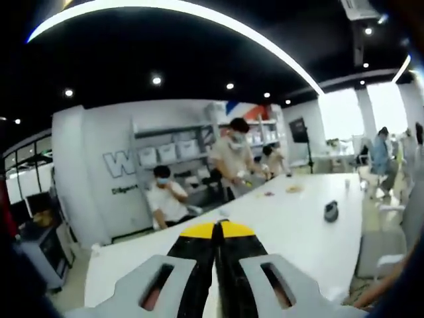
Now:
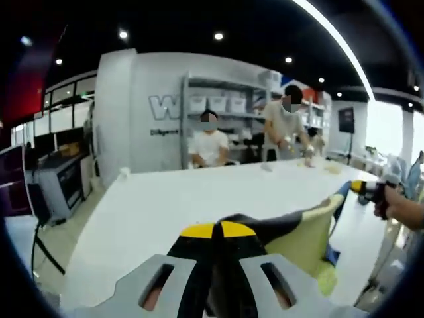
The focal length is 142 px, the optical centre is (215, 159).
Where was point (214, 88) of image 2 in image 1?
[162, 134]
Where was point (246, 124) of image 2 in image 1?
[201, 162]
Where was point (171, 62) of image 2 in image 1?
[118, 115]
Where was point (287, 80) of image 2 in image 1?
[233, 105]
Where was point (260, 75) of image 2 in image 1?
[204, 108]
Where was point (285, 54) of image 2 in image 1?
[225, 81]
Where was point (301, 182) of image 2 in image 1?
[259, 220]
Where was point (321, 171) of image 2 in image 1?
[283, 194]
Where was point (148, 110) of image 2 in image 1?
[105, 170]
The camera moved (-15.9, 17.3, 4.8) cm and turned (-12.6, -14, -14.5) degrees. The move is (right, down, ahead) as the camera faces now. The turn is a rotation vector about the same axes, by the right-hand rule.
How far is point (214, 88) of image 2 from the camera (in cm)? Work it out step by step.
Match in image 1: (162, 134)
Lens distortion: too large to triangulate
Depth by eye: about 258.9 cm
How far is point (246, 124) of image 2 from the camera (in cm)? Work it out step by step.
Match in image 1: (201, 162)
Lens distortion: small
Corrected for the turn = (201, 162) rotated by (12.6, 14, 14.5) degrees = (239, 131)
Shift in x = 239 - 246 = -7 px, too small to triangulate
Depth by eye: about 303.4 cm
